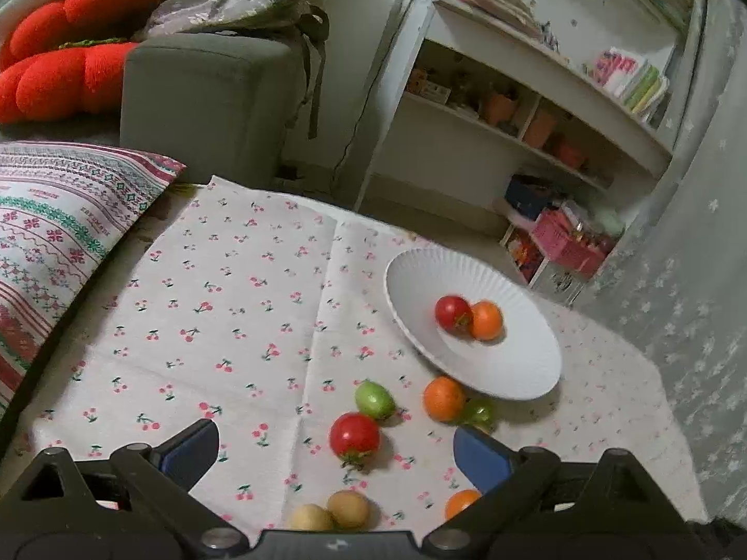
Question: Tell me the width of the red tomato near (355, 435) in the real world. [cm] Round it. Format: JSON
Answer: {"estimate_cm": 3}

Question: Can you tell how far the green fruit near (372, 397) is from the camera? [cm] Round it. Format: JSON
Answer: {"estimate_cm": 29}

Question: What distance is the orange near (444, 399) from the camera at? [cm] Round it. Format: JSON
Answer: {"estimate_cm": 30}

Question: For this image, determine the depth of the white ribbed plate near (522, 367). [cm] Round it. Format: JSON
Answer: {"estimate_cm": 37}

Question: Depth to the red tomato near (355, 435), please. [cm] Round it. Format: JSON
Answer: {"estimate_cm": 25}

